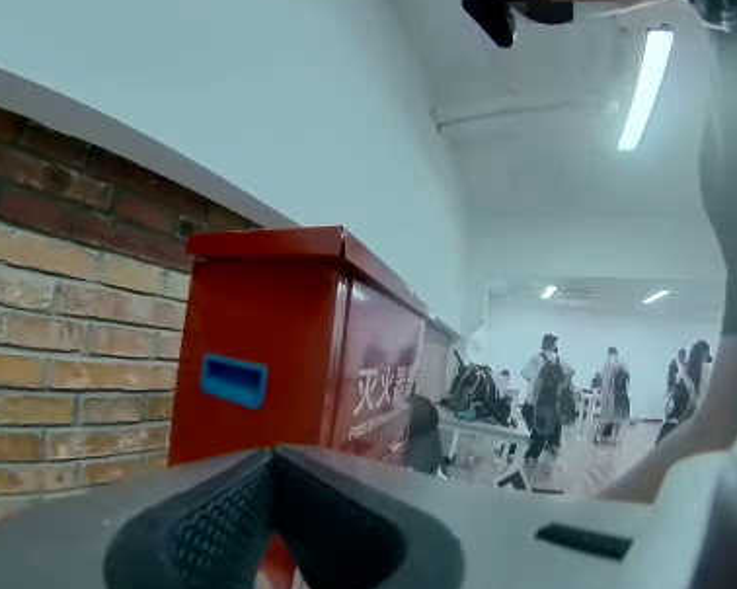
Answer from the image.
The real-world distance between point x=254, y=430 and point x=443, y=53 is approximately 2.23 m.
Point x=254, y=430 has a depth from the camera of 0.21 m.
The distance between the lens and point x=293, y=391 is 0.21 m.
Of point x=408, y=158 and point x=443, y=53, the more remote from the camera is point x=443, y=53.
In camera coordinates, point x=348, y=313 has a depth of 0.23 m.
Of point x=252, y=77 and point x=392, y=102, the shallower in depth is point x=252, y=77.
